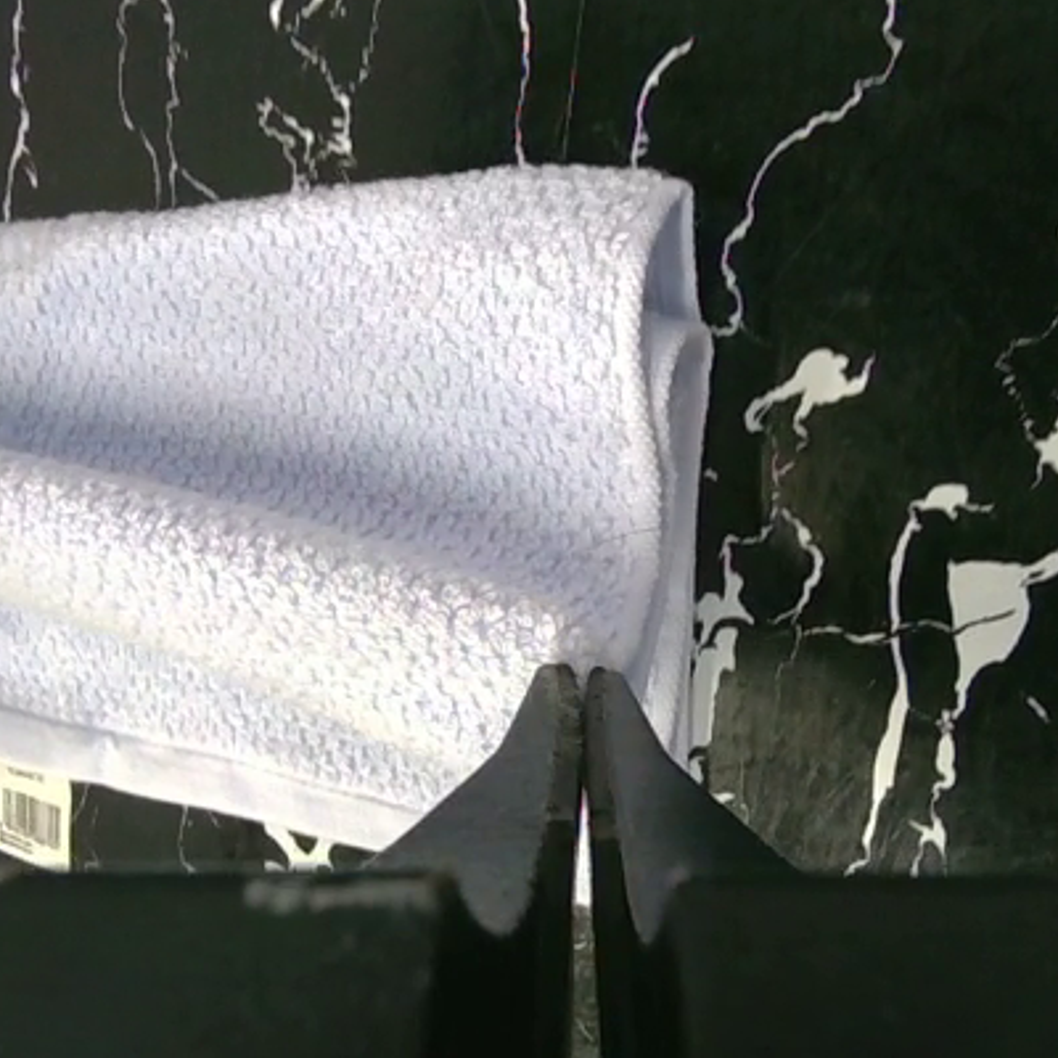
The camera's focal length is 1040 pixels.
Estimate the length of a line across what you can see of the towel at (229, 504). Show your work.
Physical span ~ 12.4 cm
Edge pixels: (199, 208), (261, 819)
Apparent span = sqrt((261 - 199)**2 + (819 - 208)**2) = 614 px
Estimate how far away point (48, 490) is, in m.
0.19
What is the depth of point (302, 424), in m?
0.18
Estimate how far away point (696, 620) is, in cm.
19.5
